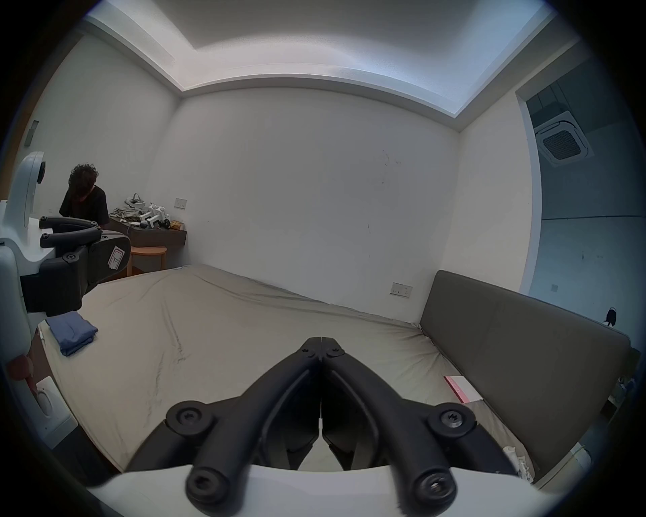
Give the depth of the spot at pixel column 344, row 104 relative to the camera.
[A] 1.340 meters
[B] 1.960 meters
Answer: A
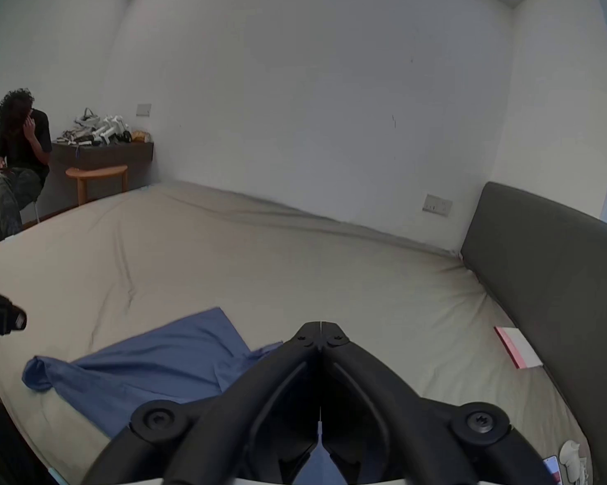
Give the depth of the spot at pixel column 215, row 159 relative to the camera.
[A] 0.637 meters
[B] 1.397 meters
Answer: B
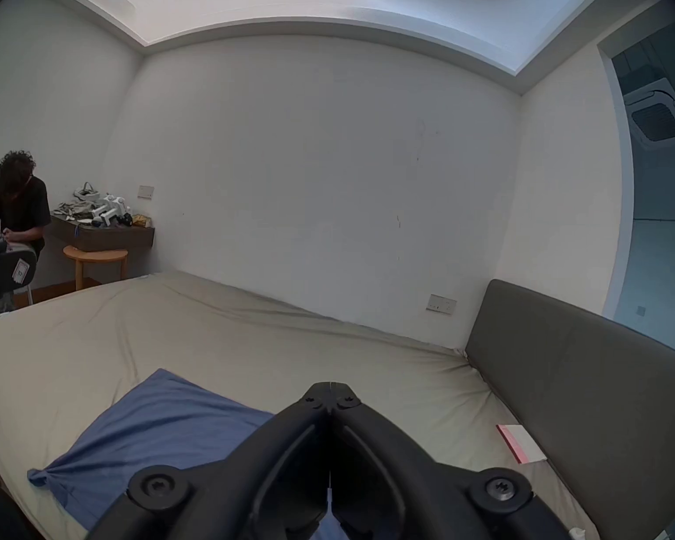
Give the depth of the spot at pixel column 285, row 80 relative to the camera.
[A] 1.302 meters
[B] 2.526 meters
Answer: A
